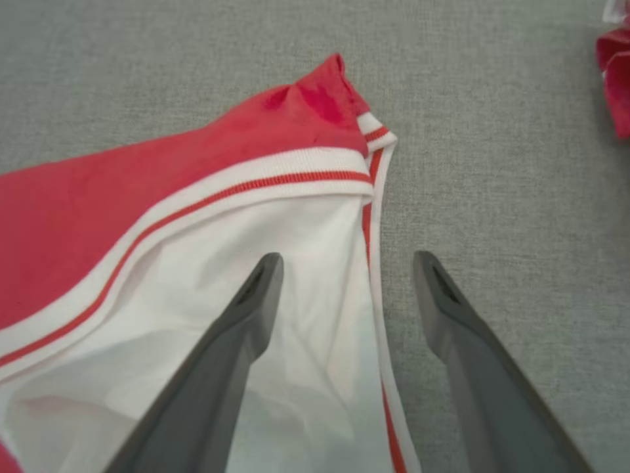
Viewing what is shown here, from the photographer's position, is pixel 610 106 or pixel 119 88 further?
pixel 119 88

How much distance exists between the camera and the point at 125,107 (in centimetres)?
15.8

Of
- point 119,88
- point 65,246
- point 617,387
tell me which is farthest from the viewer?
point 119,88

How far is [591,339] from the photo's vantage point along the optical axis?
115 mm

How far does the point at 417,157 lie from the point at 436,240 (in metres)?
0.04

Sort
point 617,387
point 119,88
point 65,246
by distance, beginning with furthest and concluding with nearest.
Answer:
1. point 119,88
2. point 65,246
3. point 617,387

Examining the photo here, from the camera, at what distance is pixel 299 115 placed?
13.0 cm

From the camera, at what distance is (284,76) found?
155 mm

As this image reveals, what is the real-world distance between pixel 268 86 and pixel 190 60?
0.144ft

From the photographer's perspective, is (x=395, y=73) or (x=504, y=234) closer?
(x=504, y=234)

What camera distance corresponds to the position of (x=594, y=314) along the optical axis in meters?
0.12

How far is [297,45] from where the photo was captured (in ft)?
0.53

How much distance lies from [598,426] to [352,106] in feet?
0.51

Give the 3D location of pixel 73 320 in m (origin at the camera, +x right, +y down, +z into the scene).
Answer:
(-0.090, 0.031, 0.124)

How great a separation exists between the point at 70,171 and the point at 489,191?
0.608 feet

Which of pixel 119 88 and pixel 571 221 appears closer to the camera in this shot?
pixel 571 221

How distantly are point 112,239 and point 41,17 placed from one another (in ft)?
0.51

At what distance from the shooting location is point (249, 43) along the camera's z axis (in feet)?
0.53

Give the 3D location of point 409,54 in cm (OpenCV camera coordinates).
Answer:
(4.6, -8.8, 15.3)

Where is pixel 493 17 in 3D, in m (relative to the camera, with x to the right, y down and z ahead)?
(0.091, -0.112, 0.157)

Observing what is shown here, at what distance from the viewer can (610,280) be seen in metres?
0.12

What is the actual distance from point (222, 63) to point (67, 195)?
0.307 feet

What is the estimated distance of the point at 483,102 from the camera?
143 mm
